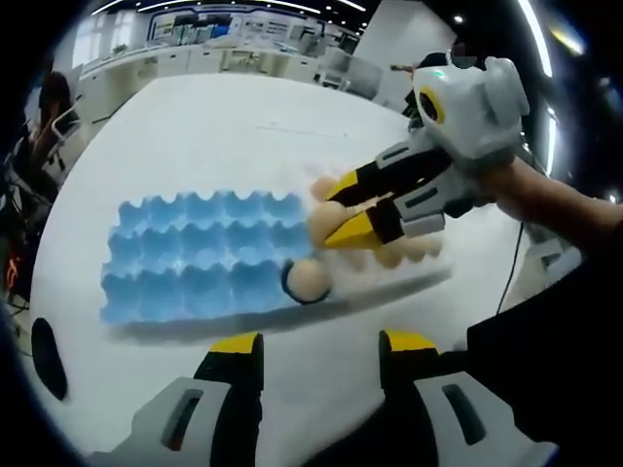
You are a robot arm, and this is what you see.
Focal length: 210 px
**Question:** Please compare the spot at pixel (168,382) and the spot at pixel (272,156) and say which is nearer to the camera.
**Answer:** spot at pixel (168,382)

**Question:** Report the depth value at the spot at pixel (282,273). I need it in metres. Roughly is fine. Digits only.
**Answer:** 0.19

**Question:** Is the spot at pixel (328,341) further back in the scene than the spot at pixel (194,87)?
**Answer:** no

